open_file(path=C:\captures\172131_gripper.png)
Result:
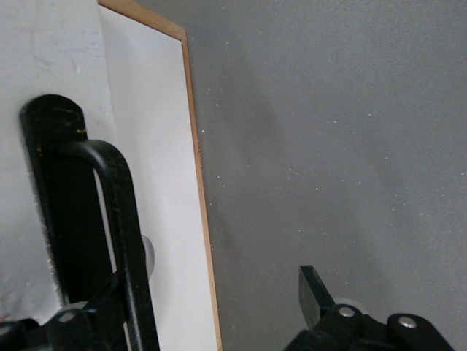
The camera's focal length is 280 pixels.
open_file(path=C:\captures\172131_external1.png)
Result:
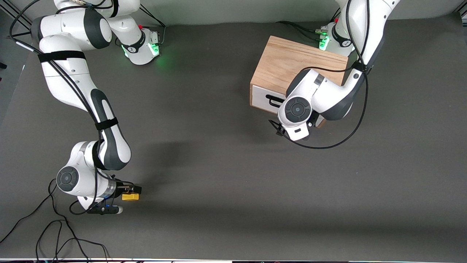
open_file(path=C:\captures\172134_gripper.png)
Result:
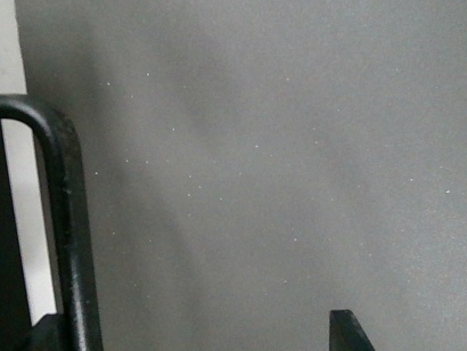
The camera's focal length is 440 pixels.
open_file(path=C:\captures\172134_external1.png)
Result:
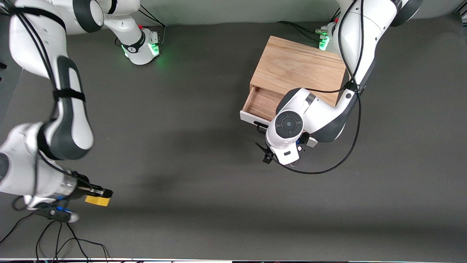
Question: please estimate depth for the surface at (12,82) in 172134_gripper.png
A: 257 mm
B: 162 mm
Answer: B

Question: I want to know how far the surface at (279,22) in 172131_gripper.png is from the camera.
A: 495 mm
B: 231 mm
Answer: B

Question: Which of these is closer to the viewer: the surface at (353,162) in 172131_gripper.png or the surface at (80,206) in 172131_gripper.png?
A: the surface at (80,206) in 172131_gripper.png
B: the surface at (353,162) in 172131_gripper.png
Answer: A

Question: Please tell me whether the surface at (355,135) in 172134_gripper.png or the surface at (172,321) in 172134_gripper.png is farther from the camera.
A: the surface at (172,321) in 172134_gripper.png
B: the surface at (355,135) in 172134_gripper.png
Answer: A

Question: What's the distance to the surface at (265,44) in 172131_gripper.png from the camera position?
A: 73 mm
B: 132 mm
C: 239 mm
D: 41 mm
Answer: C

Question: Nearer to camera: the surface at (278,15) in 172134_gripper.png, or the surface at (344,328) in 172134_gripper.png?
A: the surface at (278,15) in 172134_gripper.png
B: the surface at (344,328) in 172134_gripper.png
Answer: B

